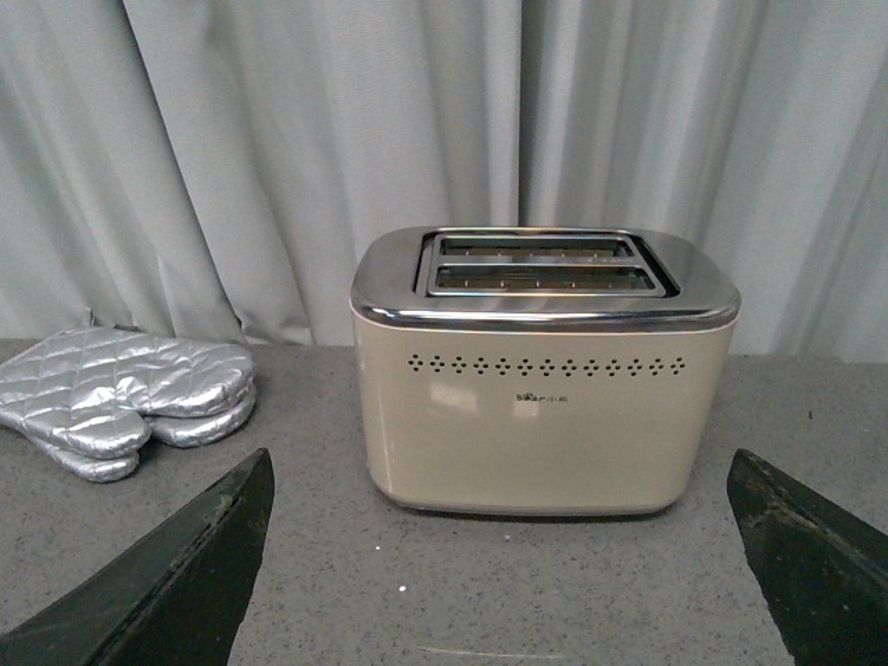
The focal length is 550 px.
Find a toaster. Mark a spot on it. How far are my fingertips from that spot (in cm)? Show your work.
Where the fingertips would meet: pixel (487, 463), depth ≈ 10.0 cm
Toaster: pixel (541, 364), depth ≈ 33.5 cm
Forward = object depth − fingertip depth = 33.5 − 10.0 = 23.5 cm
Right of the fingertips ≈ 5.1 cm
Down from the fingertips ≈ -0.7 cm
Distance = √(forward² + right² + down²) = √(23.5² + 5.1² + (-0.7)²) = 24.1 cm
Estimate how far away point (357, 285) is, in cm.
36.0
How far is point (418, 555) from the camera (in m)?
0.39
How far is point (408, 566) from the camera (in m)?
0.38
